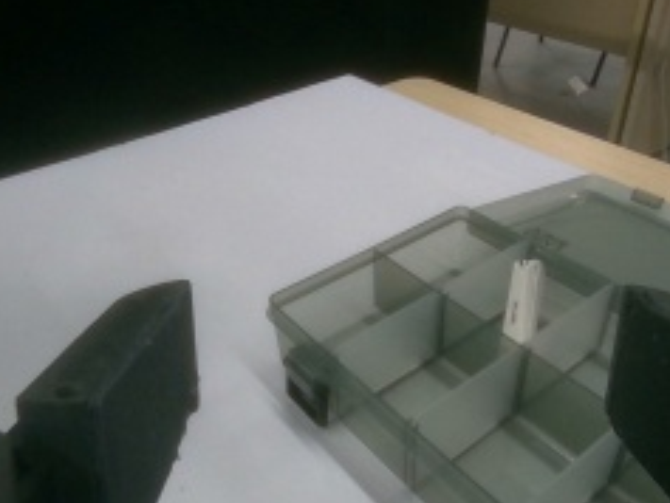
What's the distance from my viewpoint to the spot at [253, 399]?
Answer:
Approximately 28.7 centimetres.
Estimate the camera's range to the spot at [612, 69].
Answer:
About 264.5 centimetres from the camera.
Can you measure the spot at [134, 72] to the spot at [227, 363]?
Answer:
It comes to 71.4 centimetres.
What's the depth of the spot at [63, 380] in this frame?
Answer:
Approximately 6.5 centimetres.
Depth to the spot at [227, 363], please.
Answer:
30.8 centimetres.
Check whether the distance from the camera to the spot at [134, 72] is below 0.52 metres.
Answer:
No.
